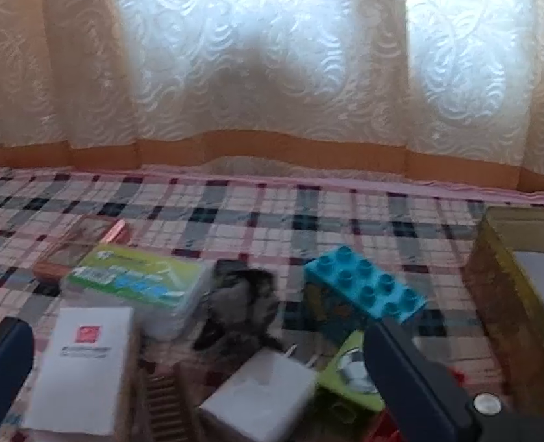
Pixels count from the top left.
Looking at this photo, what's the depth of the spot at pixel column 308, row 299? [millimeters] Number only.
227
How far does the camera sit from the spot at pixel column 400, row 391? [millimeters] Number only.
87
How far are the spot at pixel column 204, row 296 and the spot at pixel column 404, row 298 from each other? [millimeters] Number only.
111
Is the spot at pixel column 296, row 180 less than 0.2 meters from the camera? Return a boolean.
false
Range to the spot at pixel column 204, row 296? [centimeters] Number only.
22.3
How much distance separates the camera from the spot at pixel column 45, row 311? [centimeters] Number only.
21.9
